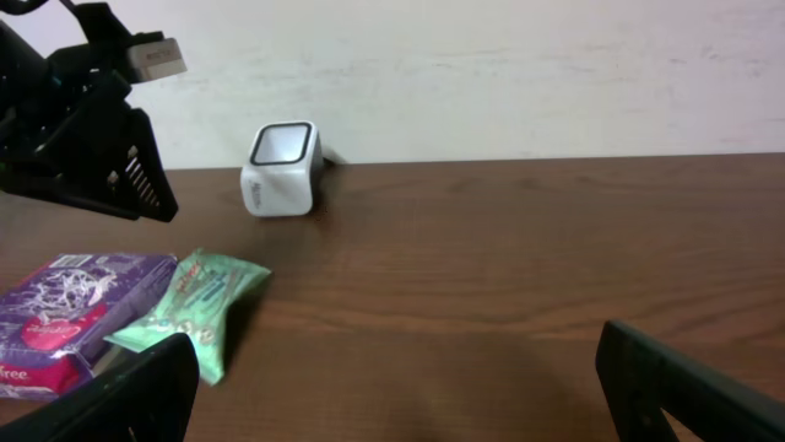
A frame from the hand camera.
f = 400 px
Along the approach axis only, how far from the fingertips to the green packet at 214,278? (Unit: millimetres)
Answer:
219 mm.
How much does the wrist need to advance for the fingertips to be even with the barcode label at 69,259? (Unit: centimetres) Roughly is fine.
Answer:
23 cm.
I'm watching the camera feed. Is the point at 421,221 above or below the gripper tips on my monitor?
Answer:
Above.
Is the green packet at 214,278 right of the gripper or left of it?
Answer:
Left.
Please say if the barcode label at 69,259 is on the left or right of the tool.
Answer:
Left.
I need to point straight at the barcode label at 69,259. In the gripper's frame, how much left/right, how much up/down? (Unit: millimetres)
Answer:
287 mm to the left and 108 mm down.
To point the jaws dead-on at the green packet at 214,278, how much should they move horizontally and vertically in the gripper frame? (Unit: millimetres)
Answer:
153 mm to the left and 118 mm down.
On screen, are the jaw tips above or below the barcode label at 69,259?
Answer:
Below.
